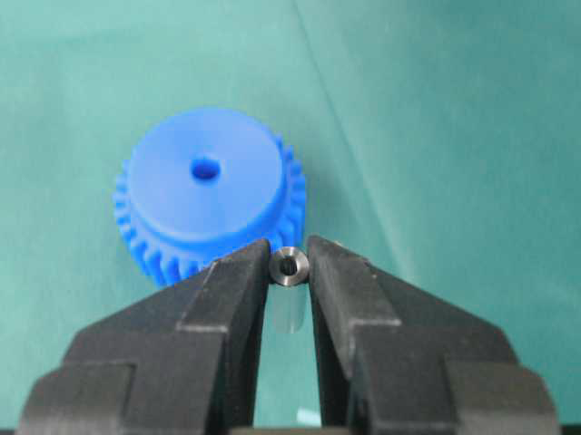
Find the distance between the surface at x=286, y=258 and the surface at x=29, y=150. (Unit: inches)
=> about 8.6 inches
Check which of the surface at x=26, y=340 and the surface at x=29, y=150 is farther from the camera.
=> the surface at x=29, y=150
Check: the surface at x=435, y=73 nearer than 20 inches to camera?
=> yes
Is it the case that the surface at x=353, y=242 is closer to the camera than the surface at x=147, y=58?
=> yes
